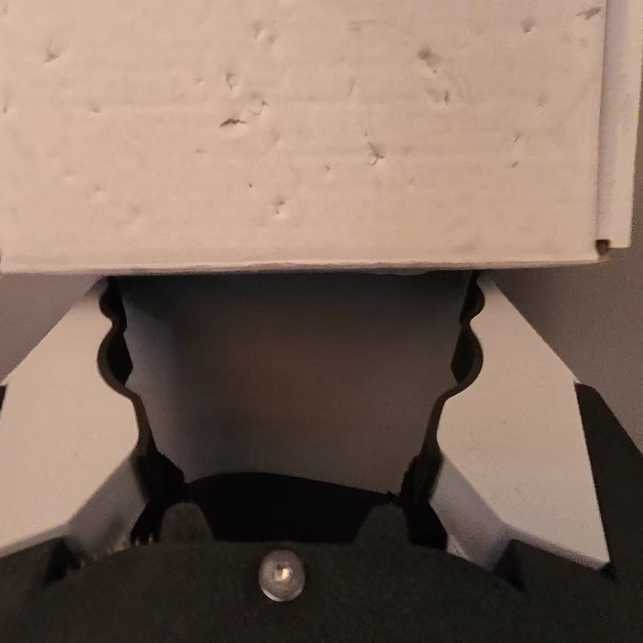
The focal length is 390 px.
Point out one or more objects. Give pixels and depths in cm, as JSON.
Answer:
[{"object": "shut white mailer box", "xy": [293, 60], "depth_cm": 8.7}]

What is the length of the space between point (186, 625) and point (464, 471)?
0.047 meters

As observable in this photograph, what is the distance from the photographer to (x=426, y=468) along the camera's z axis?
77 millimetres

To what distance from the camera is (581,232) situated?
0.321 feet

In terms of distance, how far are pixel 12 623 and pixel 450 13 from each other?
13.1 cm

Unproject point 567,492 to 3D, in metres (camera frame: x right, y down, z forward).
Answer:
(0.039, 0.027, 0.068)

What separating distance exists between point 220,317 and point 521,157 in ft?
0.350

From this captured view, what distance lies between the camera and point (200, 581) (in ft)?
0.166

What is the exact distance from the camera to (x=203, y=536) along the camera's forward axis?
5.9 centimetres

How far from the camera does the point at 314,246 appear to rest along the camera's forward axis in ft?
0.307

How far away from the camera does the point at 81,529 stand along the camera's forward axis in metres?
0.060

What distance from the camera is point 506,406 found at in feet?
0.269

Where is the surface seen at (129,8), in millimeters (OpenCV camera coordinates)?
(-44, -71, 82)

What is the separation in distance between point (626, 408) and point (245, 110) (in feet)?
0.567

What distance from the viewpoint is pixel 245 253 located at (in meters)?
0.093
